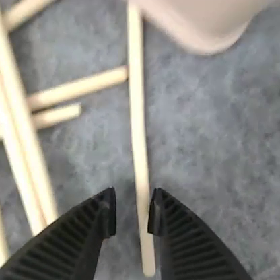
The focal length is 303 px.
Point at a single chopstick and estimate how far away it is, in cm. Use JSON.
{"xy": [137, 138], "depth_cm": 12.7}
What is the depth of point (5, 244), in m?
0.120
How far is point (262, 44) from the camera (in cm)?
14.0
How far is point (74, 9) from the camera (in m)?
0.124
